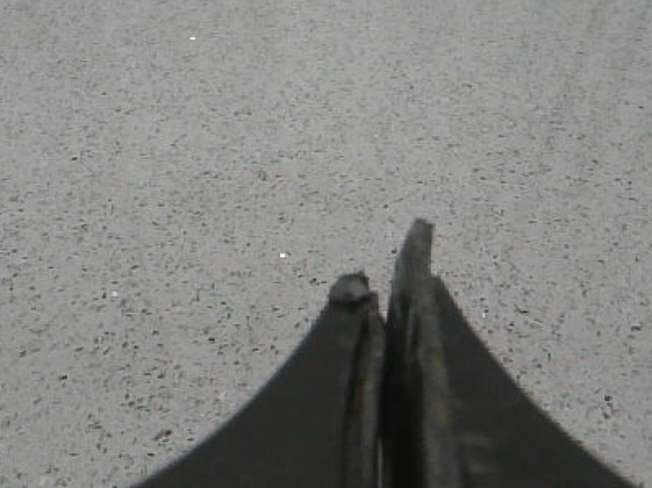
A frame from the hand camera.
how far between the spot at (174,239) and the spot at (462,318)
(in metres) around 0.285m
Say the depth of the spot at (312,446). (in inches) around 3.0in
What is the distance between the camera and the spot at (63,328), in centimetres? around 33.6cm
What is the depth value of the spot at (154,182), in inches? around 16.1in
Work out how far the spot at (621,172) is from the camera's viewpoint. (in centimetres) around 41.6cm
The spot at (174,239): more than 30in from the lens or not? no
